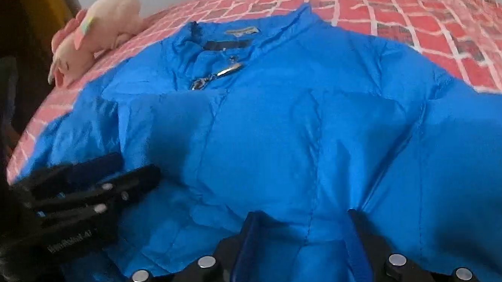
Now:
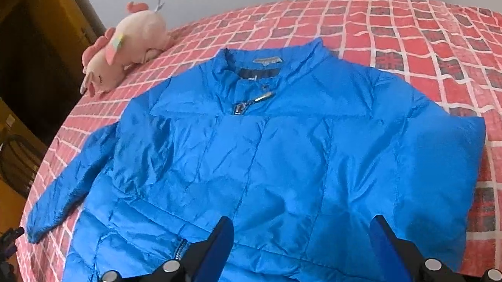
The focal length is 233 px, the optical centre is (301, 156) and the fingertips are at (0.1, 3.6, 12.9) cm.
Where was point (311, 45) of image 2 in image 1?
[296, 12]
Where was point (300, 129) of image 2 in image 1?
[275, 104]
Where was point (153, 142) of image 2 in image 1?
[100, 133]
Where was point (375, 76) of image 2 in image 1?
[380, 45]
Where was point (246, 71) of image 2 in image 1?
[213, 43]
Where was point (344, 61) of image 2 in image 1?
[338, 28]
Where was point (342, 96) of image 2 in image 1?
[338, 66]
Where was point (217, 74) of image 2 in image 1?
[177, 46]
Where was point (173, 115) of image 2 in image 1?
[123, 97]
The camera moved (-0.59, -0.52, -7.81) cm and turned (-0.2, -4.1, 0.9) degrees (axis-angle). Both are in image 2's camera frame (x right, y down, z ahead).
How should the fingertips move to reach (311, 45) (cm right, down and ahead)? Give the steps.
In image 1: (296, 12)
Lens distortion: too large to triangulate
Depth ≈ 29.8 cm
Right of the camera ≈ 1.4 cm
Down from the camera ≈ -15.5 cm
From the fingertips = (right, down, depth) - fingertips = (1.4, -15.5, 29.8) - (0.1, 3.6, 12.9) = (1.3, -19.1, 16.9) cm
Would the fingertips close on that exact spot? no
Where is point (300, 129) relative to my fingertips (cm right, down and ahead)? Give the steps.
In image 1: (275, 104)
Lens distortion: small
With the camera's turn undone = (275, 104) rotated by (0.2, 4.1, -0.9) degrees = (291, 104)
Shift in y = 104 - 129 = -25 px
Pixels from centre = 104 - 156 = -52 px
Depth = (focal length × move down - pixels from centre × move ahead) / shift = (233 × (-0.52) - (-52) × (-7.81)) / (-25) = (-121.16 - 406.12) / (-25) = -527.28 / (-25) = 21.1 cm
Right of the camera = (x - centre x) × depth / focal length = (300 - 301) × 21.1 / 233 = -0.1 cm
Down from the camera = (y - centre y) × depth / focal length = (129 - 156) × 21.1 / 233 = -2.4 cm
From the fingertips = (right, down, depth) - fingertips = (-0.1, -2.4, 21.1) - (0.1, 3.6, 12.9) = (-0.2, -6.0, 8.2) cm
Would the fingertips close on that exact spot? no
